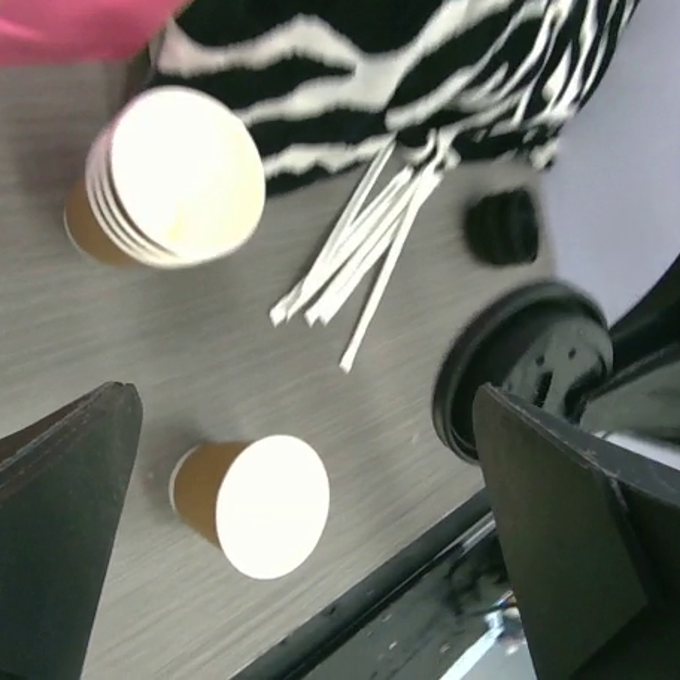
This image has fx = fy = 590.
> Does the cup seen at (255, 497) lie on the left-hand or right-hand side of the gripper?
Left
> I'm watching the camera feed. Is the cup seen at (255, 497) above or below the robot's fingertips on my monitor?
Below
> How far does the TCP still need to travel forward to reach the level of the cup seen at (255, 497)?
Roughly 7.0 cm
